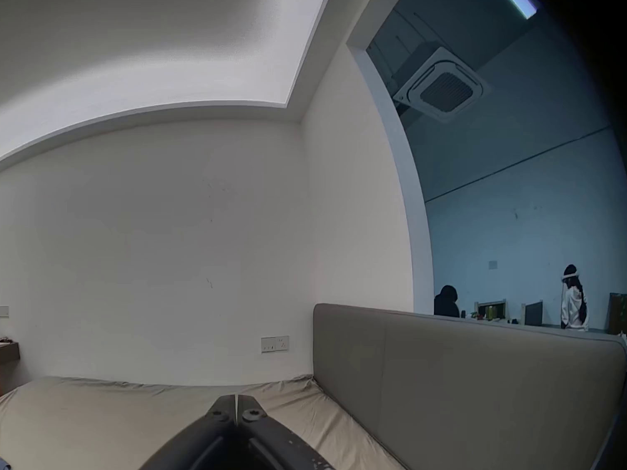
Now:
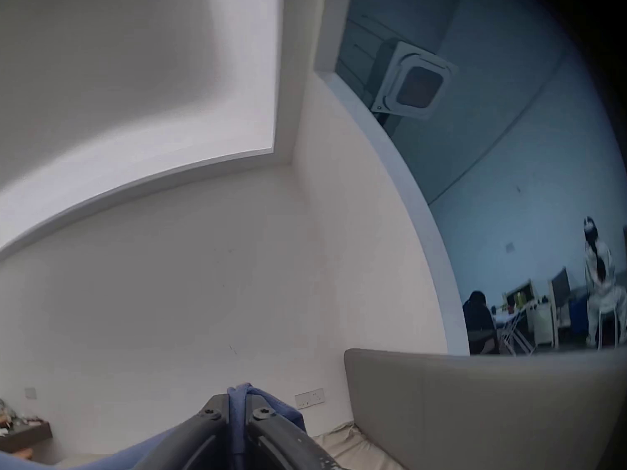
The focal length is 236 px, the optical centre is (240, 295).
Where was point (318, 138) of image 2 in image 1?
[331, 102]
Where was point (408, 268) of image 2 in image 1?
[389, 230]
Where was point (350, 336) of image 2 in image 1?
[321, 292]
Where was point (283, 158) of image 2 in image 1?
[294, 116]
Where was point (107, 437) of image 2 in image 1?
[73, 359]
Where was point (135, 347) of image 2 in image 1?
[114, 269]
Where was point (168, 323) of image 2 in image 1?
[151, 249]
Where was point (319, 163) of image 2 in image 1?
[327, 125]
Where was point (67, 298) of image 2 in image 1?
[53, 216]
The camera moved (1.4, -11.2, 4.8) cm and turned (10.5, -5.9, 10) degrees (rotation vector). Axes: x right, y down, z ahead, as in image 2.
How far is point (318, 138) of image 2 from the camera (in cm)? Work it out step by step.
Match in image 1: (331, 102)
Lens distortion: too large to triangulate
Depth by eye ≈ 103.2 cm
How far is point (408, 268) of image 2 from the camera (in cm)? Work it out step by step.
Match in image 1: (389, 230)
Lens distortion: too large to triangulate
Depth by eye ≈ 66.4 cm
